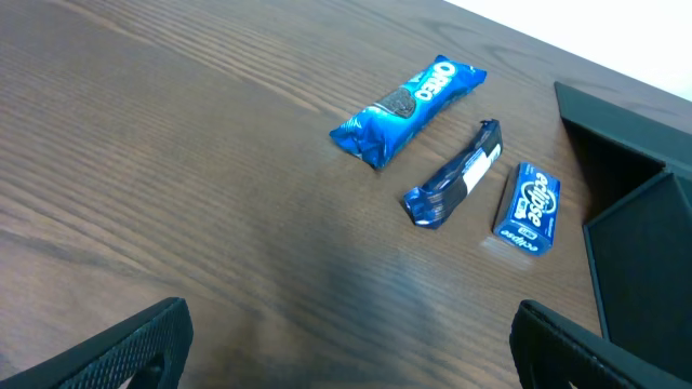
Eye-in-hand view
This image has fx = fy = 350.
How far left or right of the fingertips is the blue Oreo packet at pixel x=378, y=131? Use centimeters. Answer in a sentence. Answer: Compared with the fingertips, the blue Oreo packet at pixel x=378, y=131 sits off to the side by 2.3 centimeters right.
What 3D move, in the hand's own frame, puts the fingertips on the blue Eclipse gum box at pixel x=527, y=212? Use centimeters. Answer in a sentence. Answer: Using the gripper's own axes, the move from the fingertips to the blue Eclipse gum box at pixel x=527, y=212 is 13.7 centimeters right, 5.8 centimeters down and 16.4 centimeters forward.
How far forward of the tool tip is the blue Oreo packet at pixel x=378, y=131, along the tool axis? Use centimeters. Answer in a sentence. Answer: The remaining forward travel before the fingers are even with the blue Oreo packet at pixel x=378, y=131 is 18.3 centimeters.
